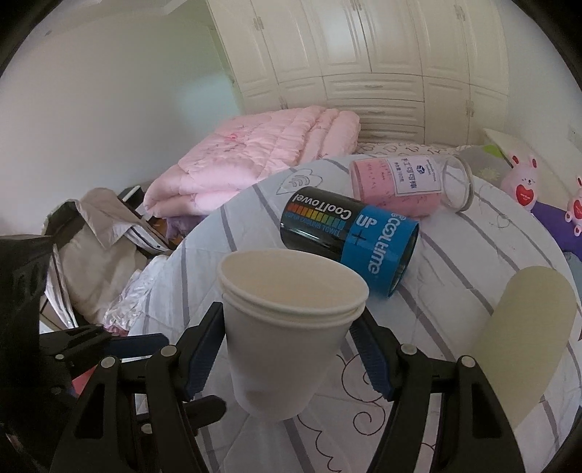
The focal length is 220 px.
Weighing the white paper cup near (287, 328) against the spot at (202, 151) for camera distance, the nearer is the white paper cup near (287, 328).
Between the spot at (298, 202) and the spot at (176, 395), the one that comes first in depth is the spot at (176, 395).
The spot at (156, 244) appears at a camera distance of 76 cm.
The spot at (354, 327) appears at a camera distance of 10 cm.
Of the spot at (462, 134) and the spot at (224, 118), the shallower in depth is the spot at (462, 134).
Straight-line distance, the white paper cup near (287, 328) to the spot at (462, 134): 199 cm.
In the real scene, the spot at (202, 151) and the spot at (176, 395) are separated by 124 cm, point to point.
